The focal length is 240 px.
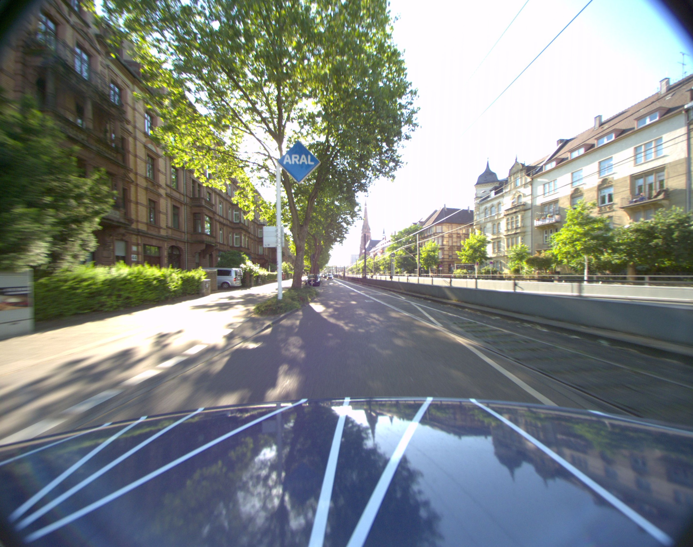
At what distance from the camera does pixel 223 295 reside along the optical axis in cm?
1745

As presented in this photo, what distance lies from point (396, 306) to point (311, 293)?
6350 mm

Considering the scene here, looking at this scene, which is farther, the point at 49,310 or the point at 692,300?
the point at 692,300

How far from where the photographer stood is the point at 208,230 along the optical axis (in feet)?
88.8

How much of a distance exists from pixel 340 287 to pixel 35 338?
2224 centimetres

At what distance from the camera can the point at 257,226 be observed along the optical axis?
5144cm

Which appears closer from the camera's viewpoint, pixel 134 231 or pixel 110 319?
pixel 110 319

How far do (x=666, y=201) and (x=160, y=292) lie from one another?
4184cm

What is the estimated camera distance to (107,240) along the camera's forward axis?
48.8ft

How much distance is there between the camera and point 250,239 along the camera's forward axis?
47164 mm

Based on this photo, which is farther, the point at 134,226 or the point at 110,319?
the point at 134,226

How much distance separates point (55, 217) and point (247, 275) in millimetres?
18576

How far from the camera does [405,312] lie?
9.98m

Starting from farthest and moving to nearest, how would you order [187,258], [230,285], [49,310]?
[187,258] > [230,285] > [49,310]

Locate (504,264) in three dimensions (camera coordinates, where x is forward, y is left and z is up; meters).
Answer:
(44.00, -28.41, 2.07)

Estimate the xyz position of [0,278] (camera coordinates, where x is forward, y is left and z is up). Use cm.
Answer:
(537, 767, -4)

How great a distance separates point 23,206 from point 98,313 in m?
4.00

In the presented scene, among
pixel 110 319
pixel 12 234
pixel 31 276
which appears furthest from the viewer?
pixel 110 319

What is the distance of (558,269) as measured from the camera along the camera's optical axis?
112 feet

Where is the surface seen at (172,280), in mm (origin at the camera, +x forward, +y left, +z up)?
(12187, 8776, -187)

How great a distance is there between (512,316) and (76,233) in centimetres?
1380

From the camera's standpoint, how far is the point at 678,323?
421 cm

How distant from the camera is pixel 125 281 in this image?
916 centimetres
